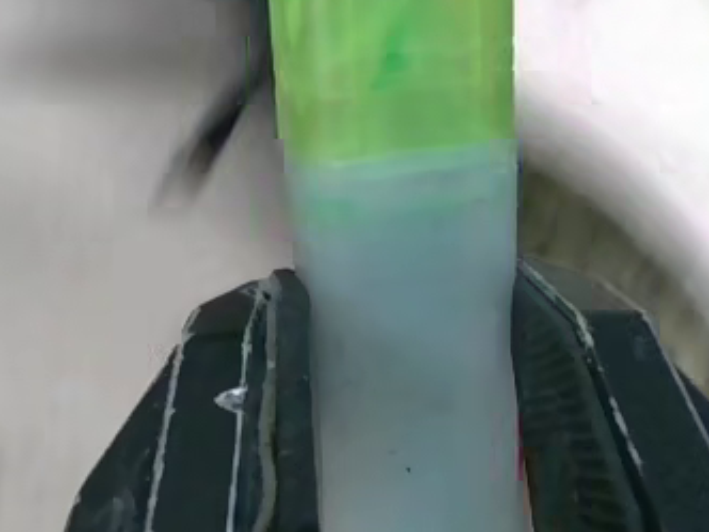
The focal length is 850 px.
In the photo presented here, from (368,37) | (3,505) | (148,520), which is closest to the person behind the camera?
(148,520)

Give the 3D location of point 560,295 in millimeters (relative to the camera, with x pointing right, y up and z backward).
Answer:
(21, -3, -87)

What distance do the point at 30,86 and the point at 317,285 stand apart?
0.574 feet

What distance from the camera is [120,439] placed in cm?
6.8

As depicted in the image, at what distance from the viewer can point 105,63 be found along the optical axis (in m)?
0.25

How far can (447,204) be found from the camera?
0.09 metres

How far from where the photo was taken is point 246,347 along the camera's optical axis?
78 millimetres

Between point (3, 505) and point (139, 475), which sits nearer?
point (139, 475)

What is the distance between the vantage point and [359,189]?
9.0 cm

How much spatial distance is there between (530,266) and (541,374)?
1.5cm

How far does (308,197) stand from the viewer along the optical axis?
0.09 metres

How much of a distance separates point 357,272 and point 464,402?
0.062 ft

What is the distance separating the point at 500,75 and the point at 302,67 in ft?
0.07

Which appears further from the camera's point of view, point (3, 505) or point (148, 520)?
point (3, 505)

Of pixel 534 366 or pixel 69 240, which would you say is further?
pixel 69 240

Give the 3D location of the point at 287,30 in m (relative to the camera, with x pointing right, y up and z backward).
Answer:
(-0.007, 0.025, -0.090)

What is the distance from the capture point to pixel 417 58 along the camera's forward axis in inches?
3.43

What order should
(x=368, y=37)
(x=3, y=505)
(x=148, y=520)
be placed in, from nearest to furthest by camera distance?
(x=148, y=520)
(x=368, y=37)
(x=3, y=505)

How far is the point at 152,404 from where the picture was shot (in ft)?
0.23

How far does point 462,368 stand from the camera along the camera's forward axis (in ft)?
0.31

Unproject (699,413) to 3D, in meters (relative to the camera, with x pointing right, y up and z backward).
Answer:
(0.027, -0.012, -0.069)

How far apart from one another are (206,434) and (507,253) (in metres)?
0.04
